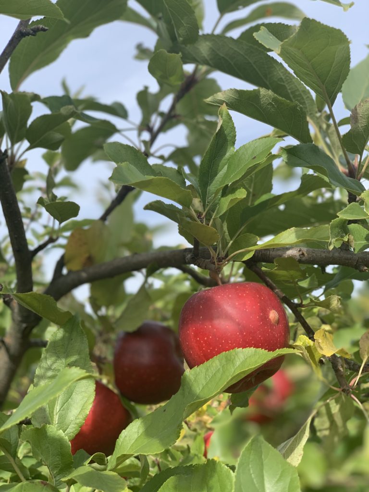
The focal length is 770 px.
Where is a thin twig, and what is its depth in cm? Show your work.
Location: (174, 104)
Endpoints: (149, 145), (197, 67)
Apparent size = sqrt((197 - 149)**2 + (145 - 67)**2) = 92 px
Real size ~ 9.5 cm
Distance from the camera = focal length * real size / apparent size = 770 * 9.5 / 92 = 79.5 cm
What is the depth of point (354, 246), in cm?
50.5
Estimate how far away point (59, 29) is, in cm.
69.2
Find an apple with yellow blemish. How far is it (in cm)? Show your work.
Location: (233, 327)
Endpoints: (179, 321), (289, 332)
Apparent size = sqrt((289 - 179)**2 + (332 - 321)**2) = 111 px
Real size ~ 7.1 cm
Distance from the camera = focal length * real size / apparent size = 770 * 7.1 / 111 = 49.3 cm
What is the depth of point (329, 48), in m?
0.504
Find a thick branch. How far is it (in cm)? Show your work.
Location: (121, 268)
Endpoints: (44, 290), (207, 249)
Apparent size = sqrt((207 - 44)**2 + (290 - 249)**2) = 168 px
Real size ~ 14.8 cm
Distance from the camera = focal length * real size / apparent size = 770 * 14.8 / 168 = 67.8 cm
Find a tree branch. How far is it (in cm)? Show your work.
Location: (282, 298)
Endpoints: (250, 261), (313, 340)
Apparent size = sqrt((313 - 250)**2 + (340 - 261)**2) = 101 px
Real size ~ 7.2 cm
Distance from the camera = focal length * real size / apparent size = 770 * 7.2 / 101 = 54.9 cm
